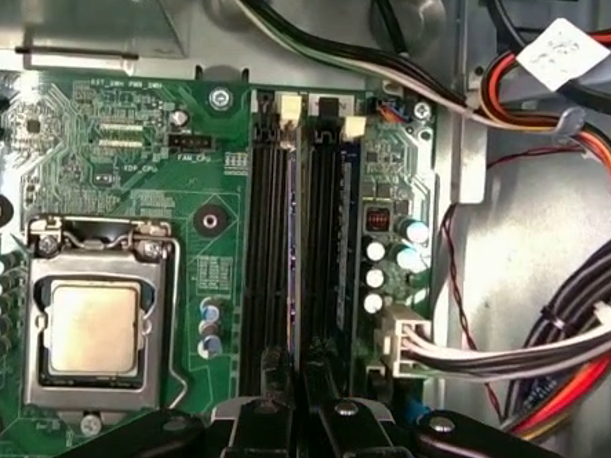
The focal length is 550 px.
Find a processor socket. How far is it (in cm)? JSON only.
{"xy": [94, 324], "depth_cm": 18.5}
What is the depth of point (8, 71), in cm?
19.0
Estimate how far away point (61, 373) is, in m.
0.186
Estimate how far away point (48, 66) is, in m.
0.195
